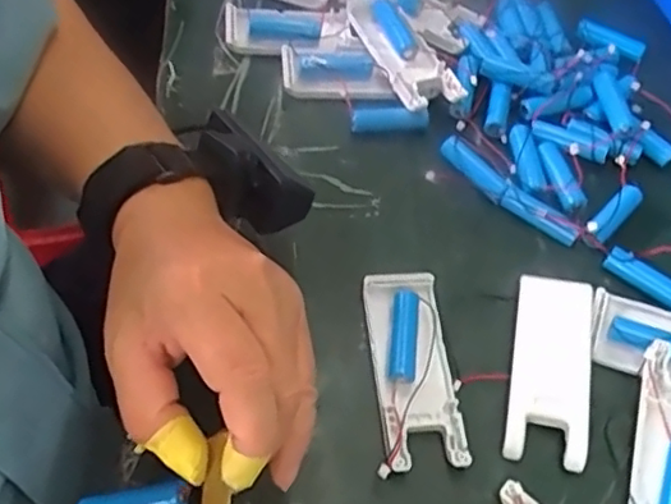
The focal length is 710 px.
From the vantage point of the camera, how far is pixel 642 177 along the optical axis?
467 mm

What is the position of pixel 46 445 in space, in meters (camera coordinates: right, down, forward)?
(-0.133, 0.089, 0.329)

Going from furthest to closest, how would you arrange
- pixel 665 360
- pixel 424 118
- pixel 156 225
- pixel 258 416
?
pixel 424 118, pixel 665 360, pixel 156 225, pixel 258 416

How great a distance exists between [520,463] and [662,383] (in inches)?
3.30

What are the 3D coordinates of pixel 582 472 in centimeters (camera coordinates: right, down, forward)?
(12.1, 10.8, 35.1)

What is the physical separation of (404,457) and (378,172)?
18.4cm

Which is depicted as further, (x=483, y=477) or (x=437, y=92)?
(x=437, y=92)

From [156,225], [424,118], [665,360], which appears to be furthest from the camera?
[424,118]

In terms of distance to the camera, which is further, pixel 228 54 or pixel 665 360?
pixel 228 54

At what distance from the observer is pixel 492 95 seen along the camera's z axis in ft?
1.579

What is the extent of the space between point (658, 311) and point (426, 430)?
14.8 cm

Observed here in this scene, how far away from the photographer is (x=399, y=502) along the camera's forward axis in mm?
343

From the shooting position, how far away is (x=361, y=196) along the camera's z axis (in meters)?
0.436

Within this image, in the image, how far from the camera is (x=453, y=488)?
0.349 metres

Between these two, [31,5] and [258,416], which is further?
[31,5]

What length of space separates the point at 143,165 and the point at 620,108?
311mm

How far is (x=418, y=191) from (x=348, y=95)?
3.12 inches

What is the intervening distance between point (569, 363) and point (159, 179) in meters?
0.227

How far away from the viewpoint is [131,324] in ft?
0.914

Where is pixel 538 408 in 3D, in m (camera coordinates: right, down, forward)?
(0.101, 0.078, 0.355)

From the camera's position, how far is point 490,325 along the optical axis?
0.396m

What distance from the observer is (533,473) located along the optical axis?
0.356m

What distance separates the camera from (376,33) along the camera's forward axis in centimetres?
48.8
